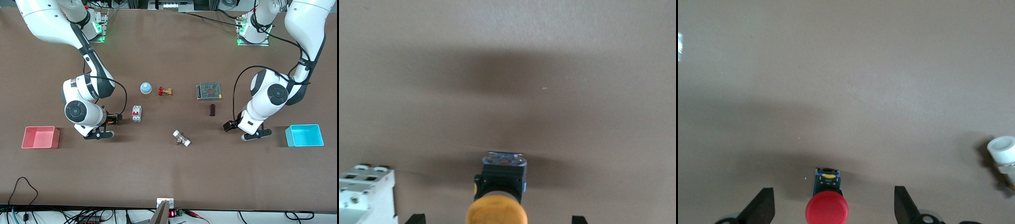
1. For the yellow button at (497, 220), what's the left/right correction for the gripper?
left 0.002 meters
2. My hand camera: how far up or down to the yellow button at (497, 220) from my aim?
up 0.007 meters
